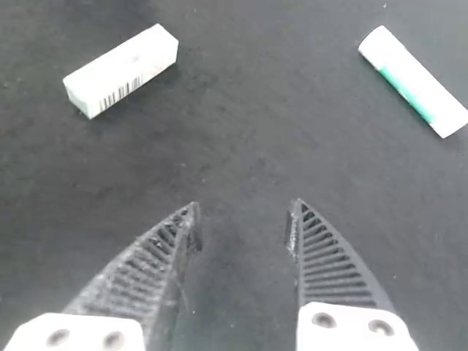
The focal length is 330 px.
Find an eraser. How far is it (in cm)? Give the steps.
Location: (122, 71)
Edge pixels: (71, 102), (172, 36)
Apparent size = √((172 - 71)² + (102 - 36)²) = 121 px
Physical size ≈ 6.1 cm
Distance = focal length × physical size / apparent size = 330 × 6.1 / 121 = 16.6 cm
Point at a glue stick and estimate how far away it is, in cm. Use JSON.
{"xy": [413, 81], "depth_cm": 20.9}
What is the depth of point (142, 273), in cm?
9.5
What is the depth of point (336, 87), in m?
0.208
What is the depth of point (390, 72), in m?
0.215
